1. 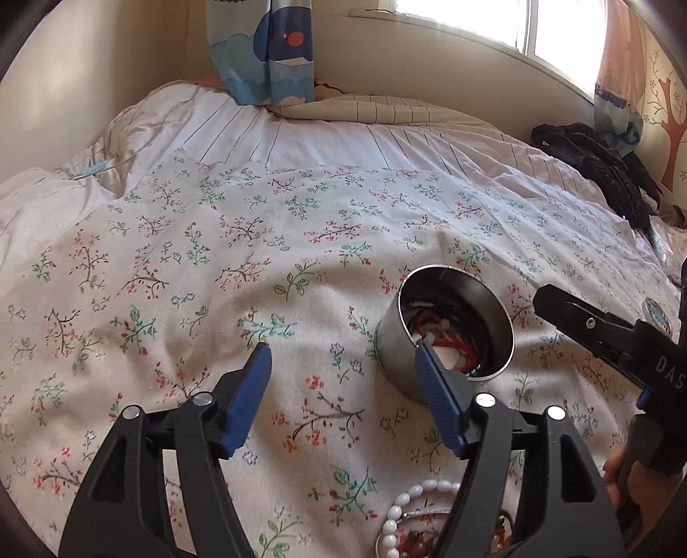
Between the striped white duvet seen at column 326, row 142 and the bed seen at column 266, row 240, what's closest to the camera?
The bed, by the look of it.

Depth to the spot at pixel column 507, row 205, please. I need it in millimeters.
The depth is 403 millimeters.

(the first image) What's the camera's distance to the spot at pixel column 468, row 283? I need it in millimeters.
The spot at pixel column 468, row 283 sits about 203 millimeters away.

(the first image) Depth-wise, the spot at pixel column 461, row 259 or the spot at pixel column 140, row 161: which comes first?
That's the spot at pixel column 461, row 259.

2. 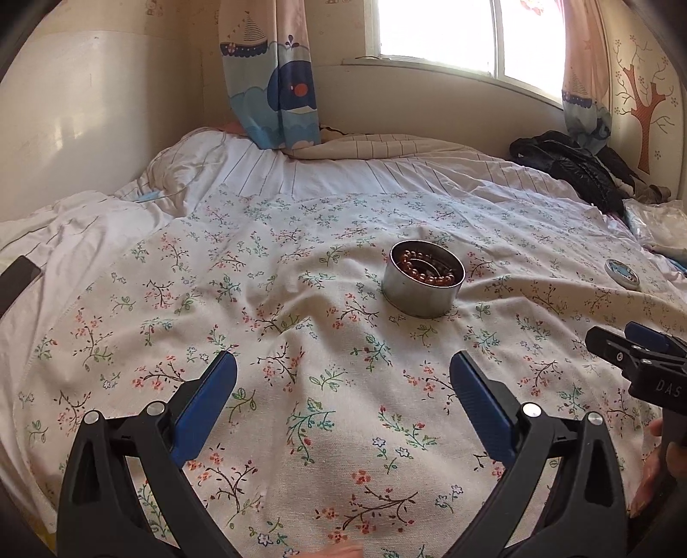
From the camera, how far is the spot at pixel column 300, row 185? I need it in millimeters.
I'd say 704 millimeters.

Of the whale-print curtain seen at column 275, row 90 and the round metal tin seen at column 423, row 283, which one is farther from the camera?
I'd go with the whale-print curtain.

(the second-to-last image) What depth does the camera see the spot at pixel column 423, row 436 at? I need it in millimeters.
Somewhere near 148 millimeters.

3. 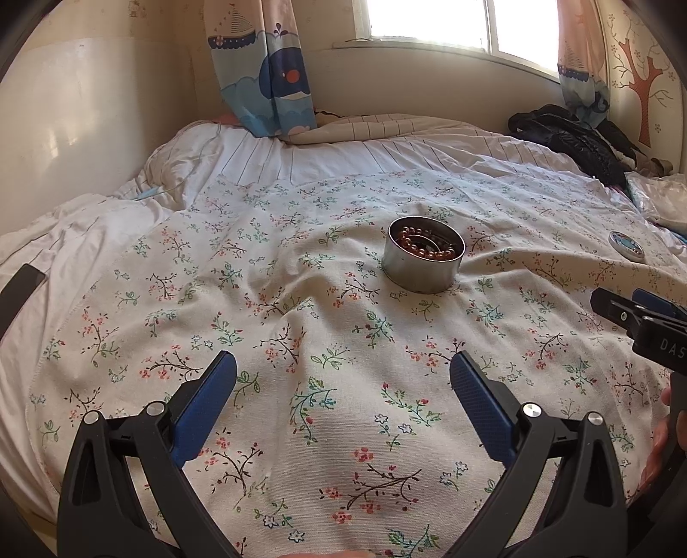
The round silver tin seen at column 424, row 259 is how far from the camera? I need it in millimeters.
About 276 millimeters.

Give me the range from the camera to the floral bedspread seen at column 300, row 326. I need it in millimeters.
It's roughly 242 millimeters from the lens.

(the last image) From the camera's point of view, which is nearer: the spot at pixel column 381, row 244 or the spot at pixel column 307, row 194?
The spot at pixel column 381, row 244, it seems.

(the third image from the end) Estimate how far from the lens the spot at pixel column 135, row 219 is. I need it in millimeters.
That's 279 millimeters.

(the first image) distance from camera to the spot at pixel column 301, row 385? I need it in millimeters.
The depth is 152 millimeters.

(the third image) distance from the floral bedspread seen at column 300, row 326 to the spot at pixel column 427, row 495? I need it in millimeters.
Estimated: 179 millimeters.

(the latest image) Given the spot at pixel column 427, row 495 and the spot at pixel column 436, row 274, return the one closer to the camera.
The spot at pixel column 427, row 495 is nearer.

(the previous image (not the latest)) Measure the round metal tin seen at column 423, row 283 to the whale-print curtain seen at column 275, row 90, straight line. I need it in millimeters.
899 millimeters

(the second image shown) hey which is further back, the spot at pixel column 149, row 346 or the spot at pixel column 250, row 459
My answer is the spot at pixel column 149, row 346.

